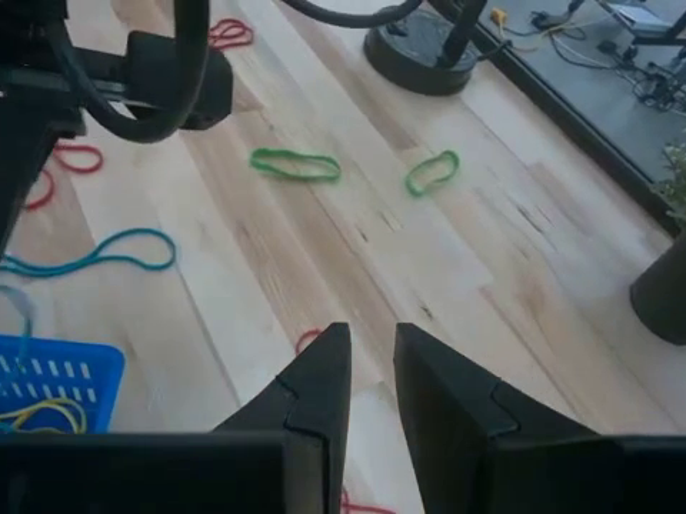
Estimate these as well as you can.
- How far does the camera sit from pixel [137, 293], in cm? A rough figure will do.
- 29 centimeters
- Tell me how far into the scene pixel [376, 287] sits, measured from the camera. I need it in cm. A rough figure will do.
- 34 centimeters
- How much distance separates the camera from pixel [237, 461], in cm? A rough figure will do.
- 4 centimeters
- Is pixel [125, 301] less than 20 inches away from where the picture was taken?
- Yes
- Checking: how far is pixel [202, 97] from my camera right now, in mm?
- 172 millimeters
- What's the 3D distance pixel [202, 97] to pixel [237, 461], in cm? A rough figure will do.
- 16 centimeters
